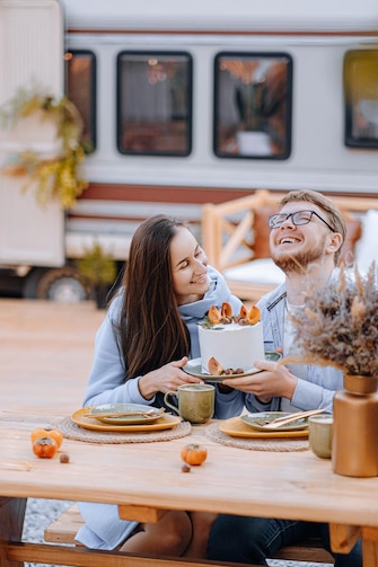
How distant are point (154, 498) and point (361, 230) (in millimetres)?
5960

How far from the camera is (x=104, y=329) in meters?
2.94

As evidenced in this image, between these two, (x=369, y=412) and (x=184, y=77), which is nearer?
(x=369, y=412)

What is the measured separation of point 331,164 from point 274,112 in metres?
0.58

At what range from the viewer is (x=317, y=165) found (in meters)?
8.22

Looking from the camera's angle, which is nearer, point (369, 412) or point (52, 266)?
point (369, 412)

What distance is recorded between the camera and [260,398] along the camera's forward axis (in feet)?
9.02

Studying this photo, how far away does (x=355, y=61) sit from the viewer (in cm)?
93

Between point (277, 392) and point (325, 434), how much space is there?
0.38 m

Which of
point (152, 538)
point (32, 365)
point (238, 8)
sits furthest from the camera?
point (238, 8)

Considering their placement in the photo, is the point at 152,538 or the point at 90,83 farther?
the point at 90,83

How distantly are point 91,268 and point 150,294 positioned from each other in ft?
18.2

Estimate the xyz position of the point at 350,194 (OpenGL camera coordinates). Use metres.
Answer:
(1.19, 0.66, -8.18)

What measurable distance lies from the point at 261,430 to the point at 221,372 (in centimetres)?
20

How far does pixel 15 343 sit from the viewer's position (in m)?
7.30

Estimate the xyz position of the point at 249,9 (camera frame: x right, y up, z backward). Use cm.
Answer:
(44, 200, -809)

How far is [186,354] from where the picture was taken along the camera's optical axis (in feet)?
9.75

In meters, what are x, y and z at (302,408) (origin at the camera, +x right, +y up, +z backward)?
(0.27, -0.30, -2.67)

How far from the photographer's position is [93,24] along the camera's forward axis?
8.41 m

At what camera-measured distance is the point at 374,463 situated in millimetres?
2176

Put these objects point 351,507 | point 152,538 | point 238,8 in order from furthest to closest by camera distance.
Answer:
point 238,8 → point 152,538 → point 351,507

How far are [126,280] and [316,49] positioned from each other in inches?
214

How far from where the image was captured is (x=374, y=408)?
7.13 feet
